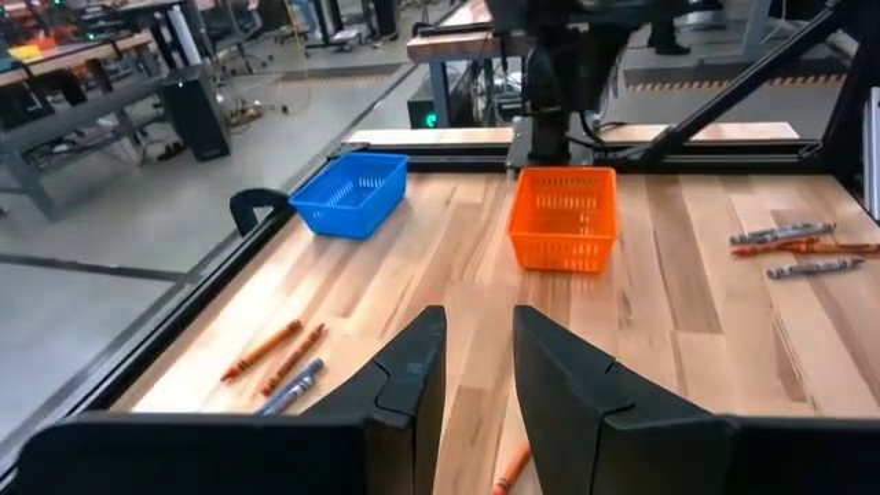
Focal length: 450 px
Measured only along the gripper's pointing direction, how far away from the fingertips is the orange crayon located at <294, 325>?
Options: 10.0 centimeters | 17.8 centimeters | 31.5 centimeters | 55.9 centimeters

31.5 centimeters

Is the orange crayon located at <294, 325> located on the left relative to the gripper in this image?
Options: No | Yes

Yes

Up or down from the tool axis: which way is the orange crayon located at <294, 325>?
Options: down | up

down

